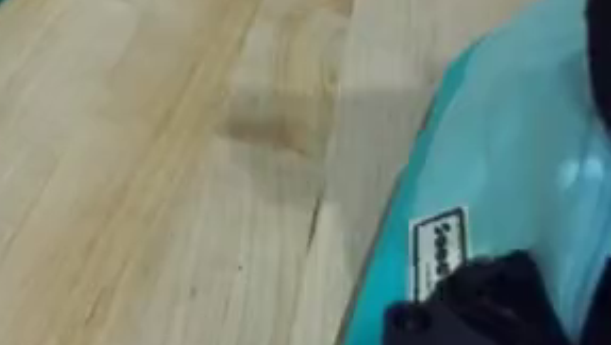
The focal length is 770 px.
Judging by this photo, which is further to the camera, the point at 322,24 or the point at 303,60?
the point at 322,24

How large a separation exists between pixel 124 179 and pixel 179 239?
0.03 meters

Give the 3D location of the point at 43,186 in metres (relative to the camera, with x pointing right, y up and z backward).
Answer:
(-0.087, -0.005, -0.269)

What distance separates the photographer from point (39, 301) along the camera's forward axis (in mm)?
235

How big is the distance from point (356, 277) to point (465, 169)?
0.07 m

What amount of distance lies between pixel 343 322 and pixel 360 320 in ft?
0.09

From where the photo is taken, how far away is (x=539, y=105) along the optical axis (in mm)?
205

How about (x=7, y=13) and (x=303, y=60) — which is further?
(x=303, y=60)

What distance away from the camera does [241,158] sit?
303 millimetres

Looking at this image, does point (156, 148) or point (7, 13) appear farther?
point (7, 13)

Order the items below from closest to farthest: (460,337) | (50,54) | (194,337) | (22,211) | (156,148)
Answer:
(460,337) < (194,337) < (22,211) < (156,148) < (50,54)

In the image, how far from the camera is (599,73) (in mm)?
181

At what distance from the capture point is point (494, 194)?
0.661ft

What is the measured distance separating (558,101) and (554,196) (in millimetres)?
27

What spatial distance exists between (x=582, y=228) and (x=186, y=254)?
136 mm

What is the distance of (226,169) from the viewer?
0.974 ft

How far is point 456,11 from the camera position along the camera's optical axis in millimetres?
437

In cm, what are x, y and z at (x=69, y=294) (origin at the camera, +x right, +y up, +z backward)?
(-7.1, -3.7, -23.9)

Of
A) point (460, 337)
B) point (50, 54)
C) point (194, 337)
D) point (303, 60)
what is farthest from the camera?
point (303, 60)

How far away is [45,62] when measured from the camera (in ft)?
1.03

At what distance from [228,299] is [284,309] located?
0.060 feet

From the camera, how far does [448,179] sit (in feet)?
0.71

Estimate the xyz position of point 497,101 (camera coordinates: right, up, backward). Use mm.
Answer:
(55, 20, -220)
